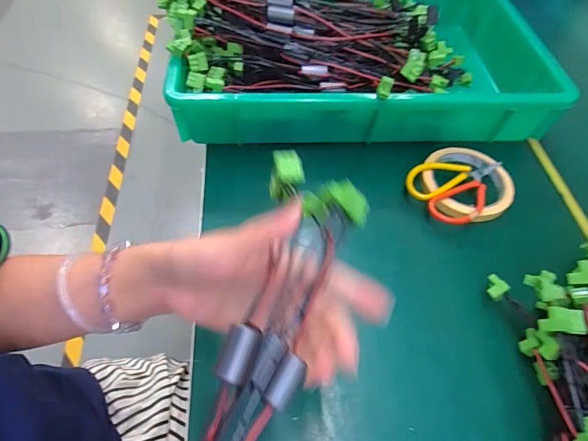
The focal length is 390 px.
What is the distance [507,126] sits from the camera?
1.474ft

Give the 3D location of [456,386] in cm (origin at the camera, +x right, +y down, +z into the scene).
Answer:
(12.7, 13.1, 30.7)

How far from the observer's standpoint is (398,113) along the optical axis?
0.413 meters

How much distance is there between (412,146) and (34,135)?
1.723 meters

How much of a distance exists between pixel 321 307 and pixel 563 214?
1.070ft

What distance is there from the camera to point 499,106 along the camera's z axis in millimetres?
412

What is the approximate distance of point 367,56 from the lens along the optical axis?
0.442m

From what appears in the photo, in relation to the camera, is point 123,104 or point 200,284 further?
point 123,104

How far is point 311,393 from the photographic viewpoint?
300 millimetres

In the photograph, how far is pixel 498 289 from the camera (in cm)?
33.7

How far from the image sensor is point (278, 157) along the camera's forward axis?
251 millimetres

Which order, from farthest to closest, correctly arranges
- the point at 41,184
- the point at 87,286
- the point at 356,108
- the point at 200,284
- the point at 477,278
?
the point at 41,184, the point at 356,108, the point at 477,278, the point at 87,286, the point at 200,284

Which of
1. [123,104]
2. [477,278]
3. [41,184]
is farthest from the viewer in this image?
[123,104]

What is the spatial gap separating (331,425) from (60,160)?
1.636 metres

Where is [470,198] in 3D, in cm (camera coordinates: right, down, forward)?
(18.4, -2.3, 40.8)

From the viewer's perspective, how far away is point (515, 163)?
473mm

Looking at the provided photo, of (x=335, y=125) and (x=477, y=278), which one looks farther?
(x=335, y=125)

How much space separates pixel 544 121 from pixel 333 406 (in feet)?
1.278

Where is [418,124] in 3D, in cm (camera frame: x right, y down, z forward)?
(13.9, -10.7, 43.7)

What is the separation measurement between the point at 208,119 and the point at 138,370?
309mm

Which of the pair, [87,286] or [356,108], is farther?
[356,108]

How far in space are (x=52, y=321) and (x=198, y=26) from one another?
12.78 inches

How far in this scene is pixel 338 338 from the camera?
238 millimetres
